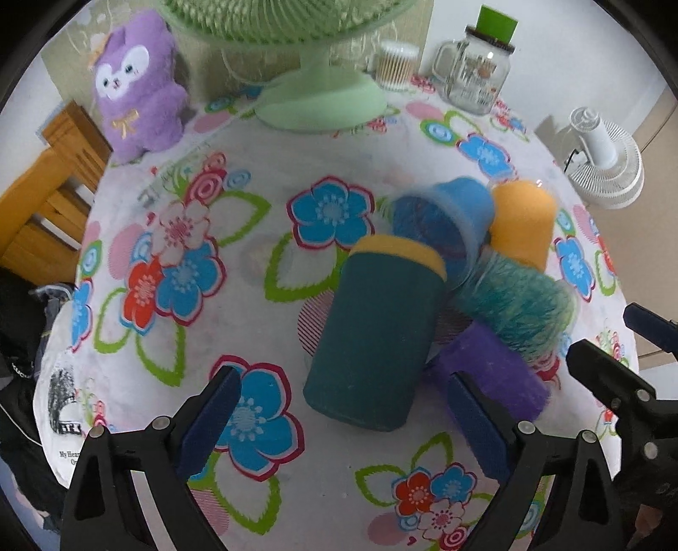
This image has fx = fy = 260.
Question: the depth at the dark teal cup seen at (373, 339) in mm?
Answer: 136 mm.

Question: Which is nearest the camera out of point (220, 310) and point (320, 399)?
Answer: Point (320, 399).

Question: how far is point (220, 310) from point (554, 189) in real life
Answer in mm.
Answer: 430 mm.

